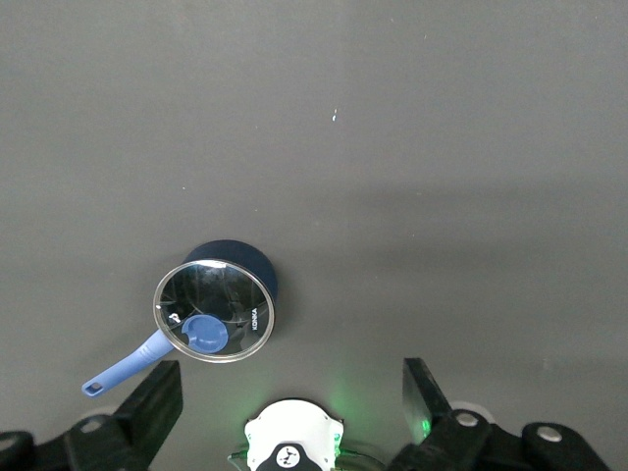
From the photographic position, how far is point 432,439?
9.7 centimetres

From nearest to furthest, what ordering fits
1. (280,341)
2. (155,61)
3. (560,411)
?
(155,61)
(280,341)
(560,411)

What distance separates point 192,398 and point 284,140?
1.661 feet

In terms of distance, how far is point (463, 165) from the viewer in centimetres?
53.5

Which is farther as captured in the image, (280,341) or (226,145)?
(280,341)

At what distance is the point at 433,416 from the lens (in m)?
0.11

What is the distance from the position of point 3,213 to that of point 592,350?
3.228 feet

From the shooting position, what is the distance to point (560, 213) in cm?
56.0

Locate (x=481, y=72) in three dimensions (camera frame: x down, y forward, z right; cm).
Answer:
(-21.7, 48.8, 21.2)

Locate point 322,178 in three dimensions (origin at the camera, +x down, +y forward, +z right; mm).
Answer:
(-88, 545, 7)

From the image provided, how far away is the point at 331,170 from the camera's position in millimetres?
541

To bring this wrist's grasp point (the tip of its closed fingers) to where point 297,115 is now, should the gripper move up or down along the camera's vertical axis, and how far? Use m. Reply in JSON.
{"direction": "up", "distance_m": 0.230}

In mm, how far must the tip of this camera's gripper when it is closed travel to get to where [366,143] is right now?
418

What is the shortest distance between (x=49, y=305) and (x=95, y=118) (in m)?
0.33

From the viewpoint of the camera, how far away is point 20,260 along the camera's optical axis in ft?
1.97

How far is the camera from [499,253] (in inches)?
23.10

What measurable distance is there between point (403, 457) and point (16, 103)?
647 millimetres

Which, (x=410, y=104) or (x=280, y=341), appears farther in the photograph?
(x=280, y=341)

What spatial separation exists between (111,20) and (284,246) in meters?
0.37

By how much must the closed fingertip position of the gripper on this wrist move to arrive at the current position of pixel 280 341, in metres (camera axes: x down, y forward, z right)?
(0.114, 0.490, -0.053)

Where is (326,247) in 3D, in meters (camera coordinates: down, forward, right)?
(0.013, 0.587, 0.014)

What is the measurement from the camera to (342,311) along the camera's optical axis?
629 millimetres

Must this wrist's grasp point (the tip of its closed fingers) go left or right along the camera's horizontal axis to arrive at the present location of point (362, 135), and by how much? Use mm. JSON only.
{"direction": "right", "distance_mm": 73}

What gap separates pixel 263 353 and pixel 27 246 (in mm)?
413

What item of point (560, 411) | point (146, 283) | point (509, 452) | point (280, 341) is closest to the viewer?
point (509, 452)

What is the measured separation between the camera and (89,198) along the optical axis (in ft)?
1.84

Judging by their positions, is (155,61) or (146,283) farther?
(146,283)
